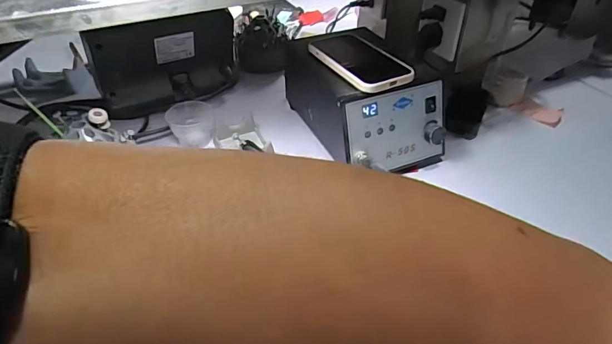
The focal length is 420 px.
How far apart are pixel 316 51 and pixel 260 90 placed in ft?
0.596

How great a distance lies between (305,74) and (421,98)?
16.7 centimetres

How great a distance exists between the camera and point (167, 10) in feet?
1.219

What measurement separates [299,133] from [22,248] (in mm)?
543

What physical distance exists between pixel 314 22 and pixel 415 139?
1.816 ft

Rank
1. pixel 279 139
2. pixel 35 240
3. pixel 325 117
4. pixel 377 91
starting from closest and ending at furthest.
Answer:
pixel 35 240, pixel 377 91, pixel 325 117, pixel 279 139

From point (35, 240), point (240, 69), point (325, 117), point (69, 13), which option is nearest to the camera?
point (35, 240)

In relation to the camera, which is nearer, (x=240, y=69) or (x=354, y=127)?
(x=354, y=127)

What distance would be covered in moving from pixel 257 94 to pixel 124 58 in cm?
21.2

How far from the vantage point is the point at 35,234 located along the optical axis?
0.079 m

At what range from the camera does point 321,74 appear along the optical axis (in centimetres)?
54.3

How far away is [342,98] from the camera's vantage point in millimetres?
481

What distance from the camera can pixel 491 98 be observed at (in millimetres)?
679

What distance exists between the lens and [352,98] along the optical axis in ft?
1.584

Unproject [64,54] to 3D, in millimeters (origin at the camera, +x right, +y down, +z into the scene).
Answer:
(-503, -245, 866)

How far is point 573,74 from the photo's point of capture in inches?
31.36

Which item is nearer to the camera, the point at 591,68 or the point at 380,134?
the point at 380,134

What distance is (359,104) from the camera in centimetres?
48.7

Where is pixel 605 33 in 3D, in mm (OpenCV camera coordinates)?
(595, -275, 826)

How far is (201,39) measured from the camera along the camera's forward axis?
665mm

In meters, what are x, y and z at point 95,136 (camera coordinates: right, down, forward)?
(-0.247, -0.042, 0.489)

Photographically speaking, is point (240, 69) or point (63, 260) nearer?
point (63, 260)

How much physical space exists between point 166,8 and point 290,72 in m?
0.288
